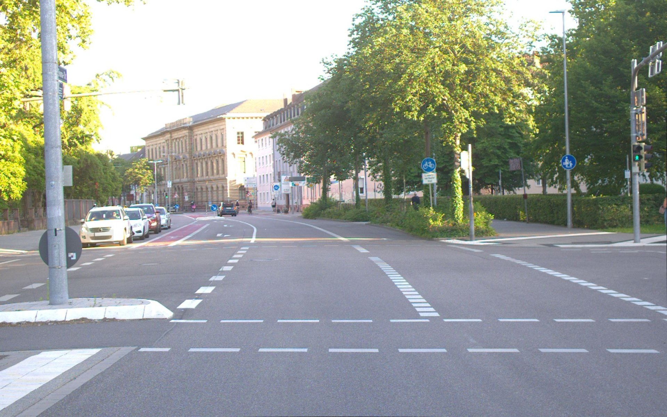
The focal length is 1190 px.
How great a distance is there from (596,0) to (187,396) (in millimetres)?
48226

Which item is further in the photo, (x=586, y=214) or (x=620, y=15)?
(x=620, y=15)

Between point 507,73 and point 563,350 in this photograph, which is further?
point 507,73

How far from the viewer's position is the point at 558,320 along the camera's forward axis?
50.0 feet

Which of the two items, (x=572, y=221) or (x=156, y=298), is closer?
(x=156, y=298)

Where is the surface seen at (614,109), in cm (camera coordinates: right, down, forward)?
(1082, -357, 4546)

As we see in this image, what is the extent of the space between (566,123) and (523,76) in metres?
11.0

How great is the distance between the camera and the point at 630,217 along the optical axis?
44245 mm

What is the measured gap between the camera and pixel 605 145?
49189 mm

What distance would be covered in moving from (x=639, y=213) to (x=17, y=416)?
38.3 meters

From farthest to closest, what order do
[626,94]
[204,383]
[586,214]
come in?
[586,214]
[626,94]
[204,383]

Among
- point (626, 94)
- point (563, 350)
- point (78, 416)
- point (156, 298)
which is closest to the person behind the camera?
point (78, 416)

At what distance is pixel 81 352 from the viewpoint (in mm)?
12201

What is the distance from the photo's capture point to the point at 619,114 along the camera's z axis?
45341 millimetres

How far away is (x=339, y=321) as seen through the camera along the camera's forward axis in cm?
1530

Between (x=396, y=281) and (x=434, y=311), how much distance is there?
5909 mm

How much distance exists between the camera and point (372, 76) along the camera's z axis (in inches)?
1706

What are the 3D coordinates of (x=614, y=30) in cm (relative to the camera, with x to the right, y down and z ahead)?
(1159, -707, 4869)

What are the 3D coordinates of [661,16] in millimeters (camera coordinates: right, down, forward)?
(12699, -7160, 45692)

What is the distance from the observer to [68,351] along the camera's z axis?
487 inches

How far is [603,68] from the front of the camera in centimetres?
4644

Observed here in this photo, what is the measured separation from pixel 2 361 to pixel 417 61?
1254 inches

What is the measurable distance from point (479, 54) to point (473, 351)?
107 ft
